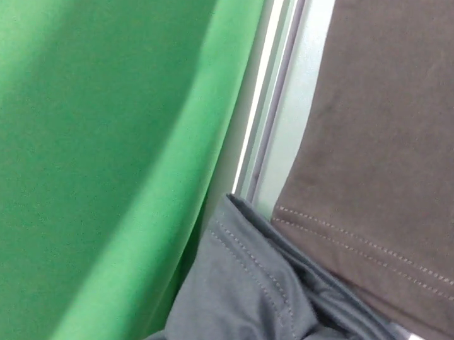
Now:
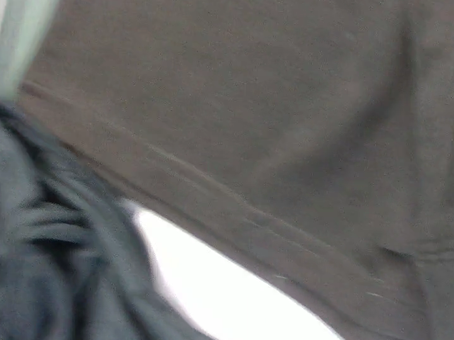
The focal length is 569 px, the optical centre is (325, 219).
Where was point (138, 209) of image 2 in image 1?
[408, 329]
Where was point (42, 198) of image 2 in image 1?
[318, 323]
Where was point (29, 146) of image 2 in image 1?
[295, 267]
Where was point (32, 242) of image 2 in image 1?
out of view
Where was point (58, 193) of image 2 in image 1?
[330, 317]
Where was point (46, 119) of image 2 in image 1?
[308, 232]
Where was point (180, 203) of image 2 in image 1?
out of view
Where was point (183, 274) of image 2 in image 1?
out of view
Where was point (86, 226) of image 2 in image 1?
out of view
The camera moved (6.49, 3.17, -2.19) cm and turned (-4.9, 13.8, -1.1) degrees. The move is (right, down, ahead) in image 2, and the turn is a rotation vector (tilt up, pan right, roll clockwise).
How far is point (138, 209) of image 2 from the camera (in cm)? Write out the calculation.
Same point in image 1: (408, 329)
Lens distortion: small
With the camera's turn undone = (408, 329) rotated by (4.9, -13.8, 1.1) degrees = (268, 279)
Parallax in x = 268 − 138 = 130 px
Pixels from centre = 268 − 325 = -57 px
Depth = (focal length × move right − pixels from centre × move ahead) / parallax = (569 × 6.49 − (-57) × (-2.19)) / 130 = (3692.81 − 124.83) / 130 = 3567.98 / 130 = 27.4 cm
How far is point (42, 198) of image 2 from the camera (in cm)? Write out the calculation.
Same point in image 1: (318, 323)
Lens distortion: small
With the camera's turn undone = (318, 323) rotated by (4.9, -13.8, 1.1) degrees = (177, 274)
Parallax in x = 177 − 42 = 135 px
Pixels from centre = 177 − 325 = -148 px
Depth = (focal length × move right − pixels from centre × move ahead) / parallax = (569 × 6.49 − (-148) × (-2.19)) / 135 = (3692.81 − 324.12) / 135 = 3368.69 / 135 = 25.0 cm
